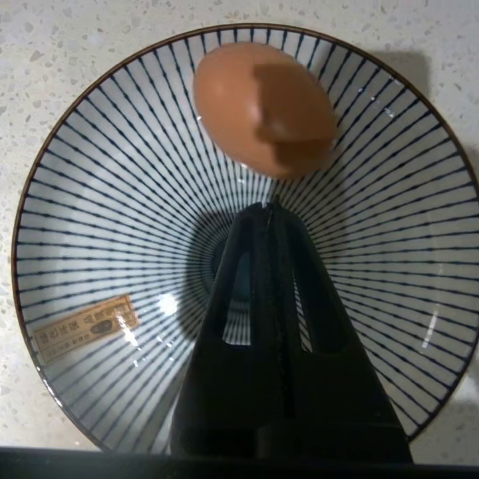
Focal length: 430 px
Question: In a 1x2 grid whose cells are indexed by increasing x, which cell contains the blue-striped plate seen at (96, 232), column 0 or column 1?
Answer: column 0

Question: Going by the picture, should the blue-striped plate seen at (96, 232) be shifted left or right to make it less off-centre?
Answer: right

